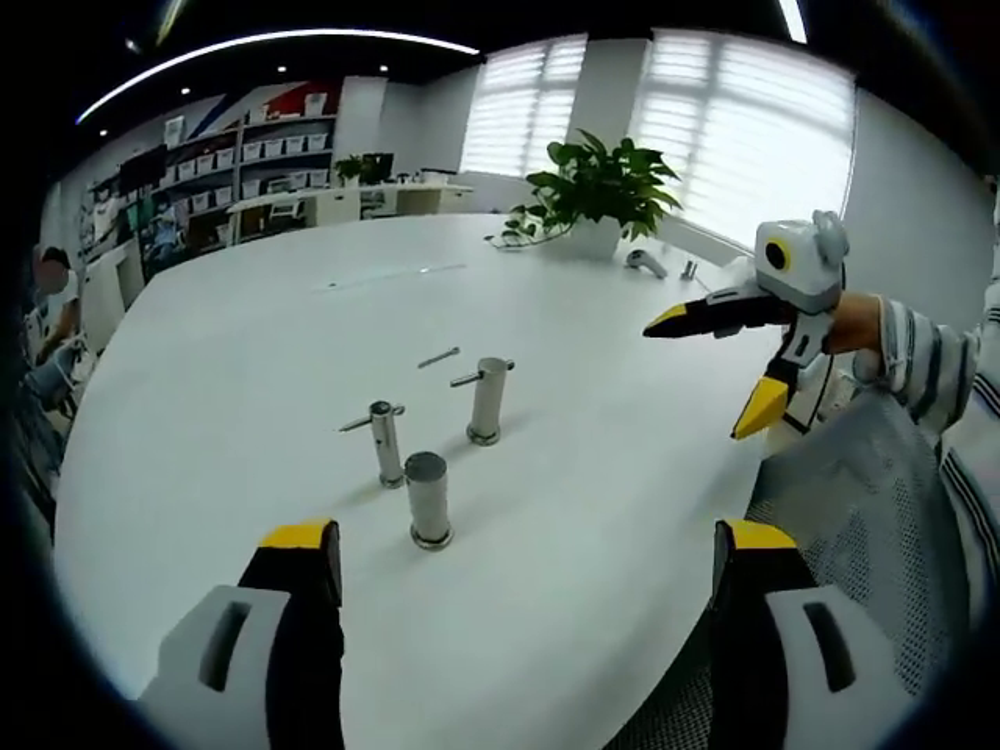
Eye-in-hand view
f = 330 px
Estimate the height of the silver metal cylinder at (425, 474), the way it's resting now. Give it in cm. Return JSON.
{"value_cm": 6.5}
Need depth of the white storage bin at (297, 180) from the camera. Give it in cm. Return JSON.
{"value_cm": 321.5}
